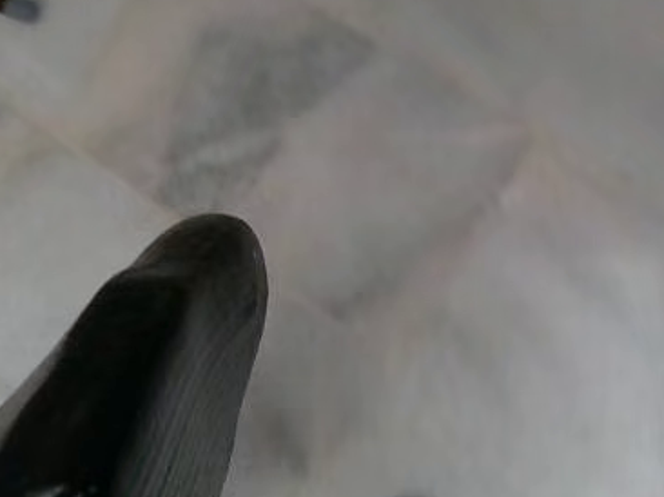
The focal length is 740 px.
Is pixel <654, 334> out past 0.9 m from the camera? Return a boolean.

false

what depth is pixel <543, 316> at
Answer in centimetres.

about 64.3 cm

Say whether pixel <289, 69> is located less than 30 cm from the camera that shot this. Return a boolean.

false

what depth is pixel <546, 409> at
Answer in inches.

about 24.9 in

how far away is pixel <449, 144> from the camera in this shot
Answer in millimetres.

about 684 mm

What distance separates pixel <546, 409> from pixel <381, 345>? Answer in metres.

about 0.156 m

